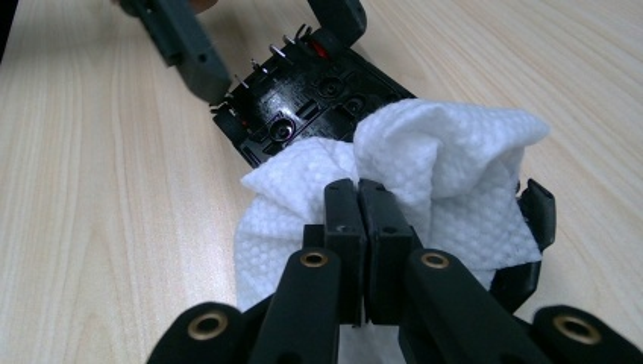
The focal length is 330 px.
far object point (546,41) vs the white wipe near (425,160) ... Point (546,41).
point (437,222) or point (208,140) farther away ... Point (208,140).
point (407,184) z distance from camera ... 8.8 centimetres.
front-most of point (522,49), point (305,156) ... Point (305,156).
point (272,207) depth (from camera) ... 10.2 centimetres.
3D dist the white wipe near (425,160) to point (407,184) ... 0.8 centimetres.
